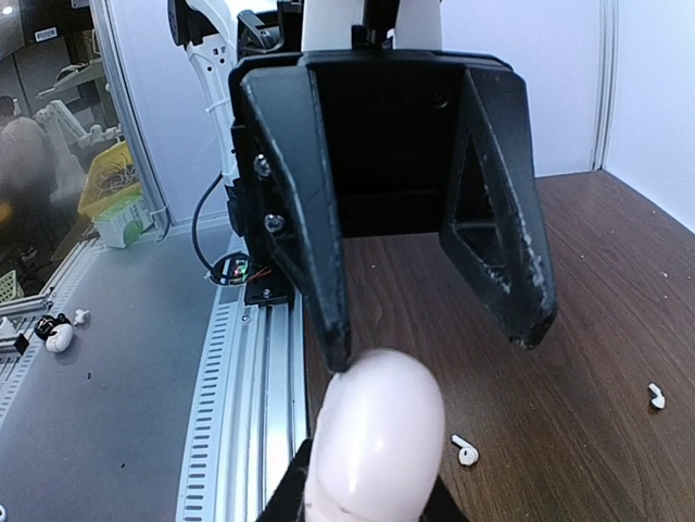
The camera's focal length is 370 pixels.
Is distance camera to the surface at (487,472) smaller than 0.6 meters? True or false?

true

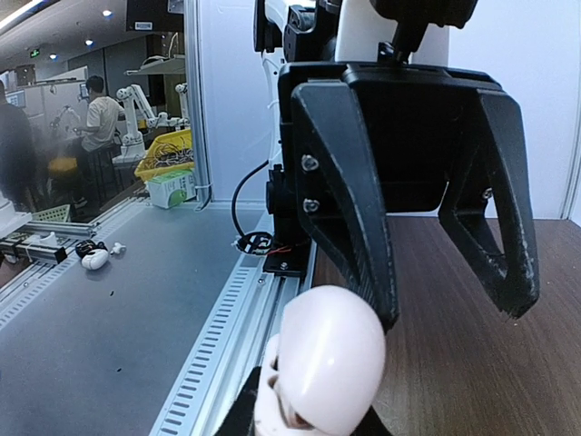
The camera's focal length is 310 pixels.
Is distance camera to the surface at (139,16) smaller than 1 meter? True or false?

true

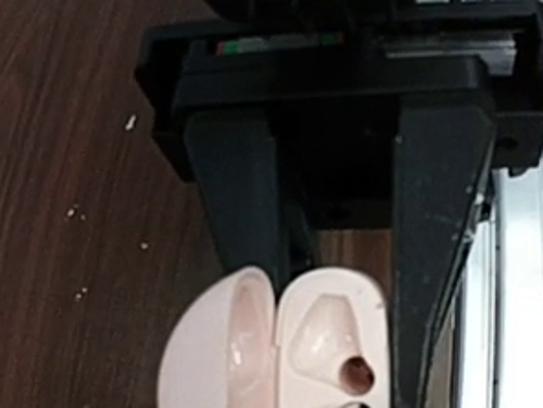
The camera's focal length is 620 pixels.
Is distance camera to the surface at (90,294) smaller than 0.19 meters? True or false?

false

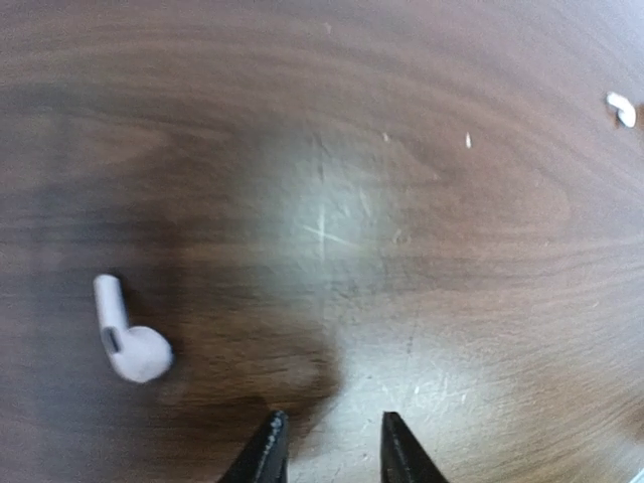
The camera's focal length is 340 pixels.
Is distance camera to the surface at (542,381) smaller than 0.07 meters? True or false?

false

